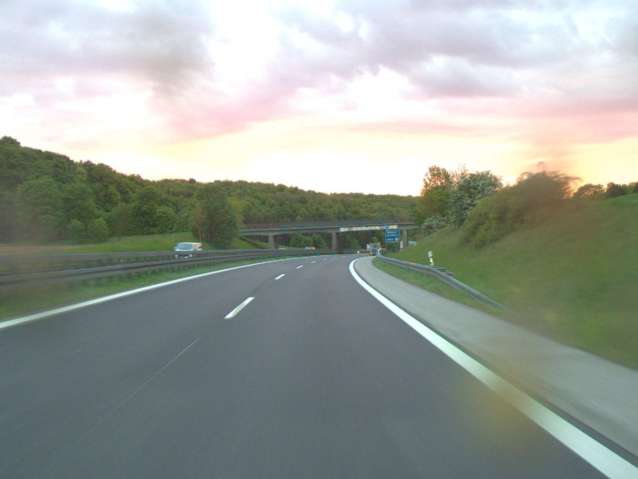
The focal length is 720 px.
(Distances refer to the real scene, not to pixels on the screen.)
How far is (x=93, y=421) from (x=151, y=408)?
2.05ft

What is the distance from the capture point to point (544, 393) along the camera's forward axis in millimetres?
7612

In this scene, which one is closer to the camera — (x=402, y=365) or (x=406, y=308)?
(x=402, y=365)

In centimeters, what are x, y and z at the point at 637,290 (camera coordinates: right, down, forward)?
(699, 106, 1568)

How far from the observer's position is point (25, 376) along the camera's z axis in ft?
27.2

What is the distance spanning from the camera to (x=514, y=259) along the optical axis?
30704 mm

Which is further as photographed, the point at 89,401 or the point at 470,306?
the point at 470,306

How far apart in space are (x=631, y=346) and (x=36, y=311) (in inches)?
472

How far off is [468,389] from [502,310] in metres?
8.96

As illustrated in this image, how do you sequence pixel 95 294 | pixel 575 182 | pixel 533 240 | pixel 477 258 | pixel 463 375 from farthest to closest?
pixel 575 182 > pixel 477 258 > pixel 533 240 > pixel 95 294 > pixel 463 375

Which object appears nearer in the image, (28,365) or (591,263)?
(28,365)

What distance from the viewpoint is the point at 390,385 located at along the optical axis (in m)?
7.91

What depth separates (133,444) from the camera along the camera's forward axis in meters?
5.58

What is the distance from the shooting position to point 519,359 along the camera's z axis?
10.0 meters

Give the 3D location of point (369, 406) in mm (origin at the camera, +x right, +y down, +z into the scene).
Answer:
(491, 1550, 6981)

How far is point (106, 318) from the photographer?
14660 mm

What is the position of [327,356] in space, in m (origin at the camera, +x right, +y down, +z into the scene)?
(0.12, 1.57, 10.06)

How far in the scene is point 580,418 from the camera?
6.48m

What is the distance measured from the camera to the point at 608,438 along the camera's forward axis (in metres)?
6.13

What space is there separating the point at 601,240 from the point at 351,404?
20455 mm

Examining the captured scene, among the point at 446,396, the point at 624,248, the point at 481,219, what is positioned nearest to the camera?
the point at 446,396

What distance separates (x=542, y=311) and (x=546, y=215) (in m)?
26.2

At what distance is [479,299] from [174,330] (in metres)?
9.09
